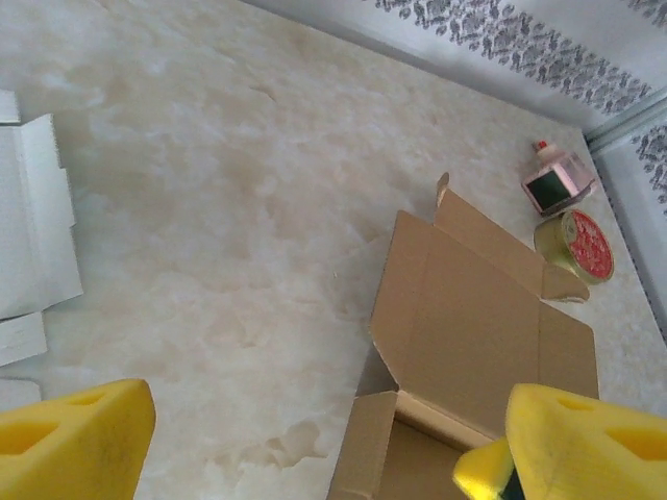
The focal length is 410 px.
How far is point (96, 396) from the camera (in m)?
0.082
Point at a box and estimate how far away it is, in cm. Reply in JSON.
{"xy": [464, 328], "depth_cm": 31.8}
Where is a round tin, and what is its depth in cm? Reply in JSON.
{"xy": [570, 240], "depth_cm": 48.7}
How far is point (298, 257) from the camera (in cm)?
34.3
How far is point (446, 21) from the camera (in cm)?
50.8
